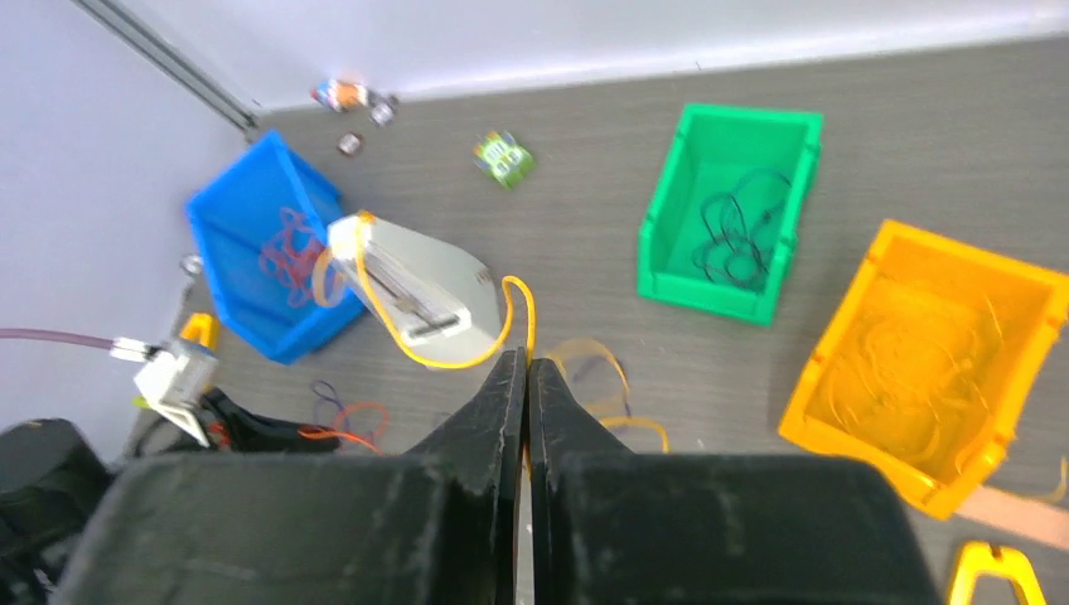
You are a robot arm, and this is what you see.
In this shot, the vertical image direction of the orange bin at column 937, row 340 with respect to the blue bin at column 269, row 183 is down.
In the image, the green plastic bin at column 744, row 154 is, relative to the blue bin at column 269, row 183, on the right.
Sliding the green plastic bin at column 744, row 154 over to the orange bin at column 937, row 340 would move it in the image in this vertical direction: down.
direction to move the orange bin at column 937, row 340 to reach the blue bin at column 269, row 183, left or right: left
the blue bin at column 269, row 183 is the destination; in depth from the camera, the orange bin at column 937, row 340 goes farther
